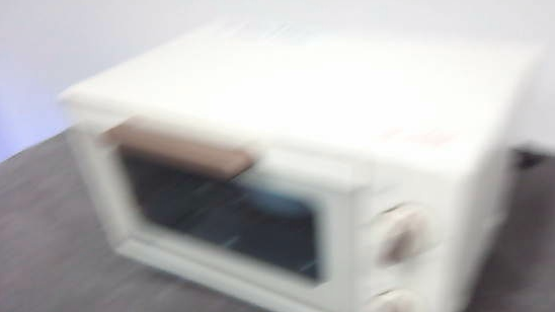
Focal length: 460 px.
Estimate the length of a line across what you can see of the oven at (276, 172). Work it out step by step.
True size ≈ 26.8 cm
Edge pixels: (245, 299), (311, 37)
Size in the image = √((311 − 245)² + (299 − 37)²) = 270 px
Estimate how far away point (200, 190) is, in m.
0.393
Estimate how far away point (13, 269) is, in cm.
53.9
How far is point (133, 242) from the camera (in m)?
0.486
